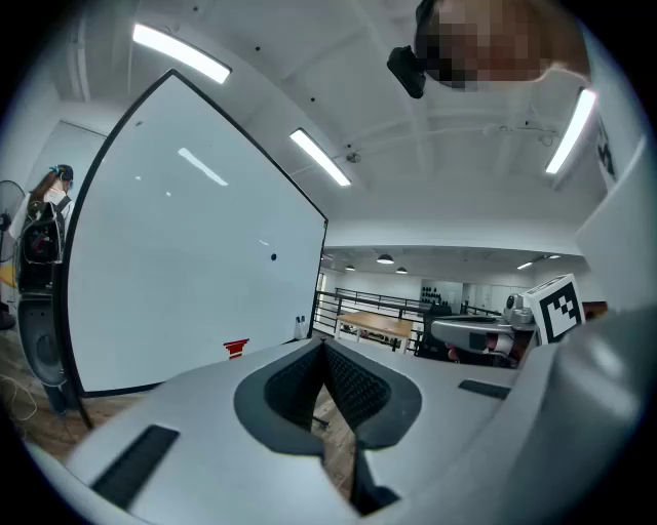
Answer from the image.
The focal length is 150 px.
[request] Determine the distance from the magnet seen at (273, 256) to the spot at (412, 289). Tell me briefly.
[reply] approx 8.2 m
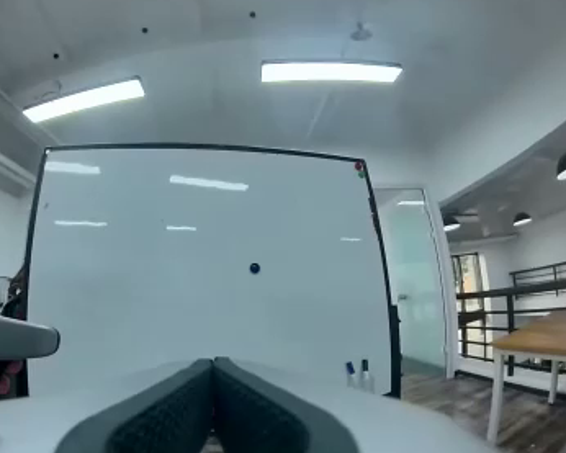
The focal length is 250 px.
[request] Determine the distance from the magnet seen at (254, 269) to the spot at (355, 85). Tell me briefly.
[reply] approx 2.9 m
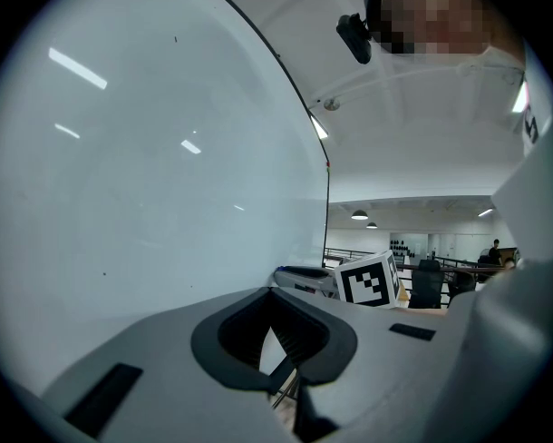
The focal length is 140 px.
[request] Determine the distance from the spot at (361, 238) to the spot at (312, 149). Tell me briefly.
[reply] approx 7.4 m
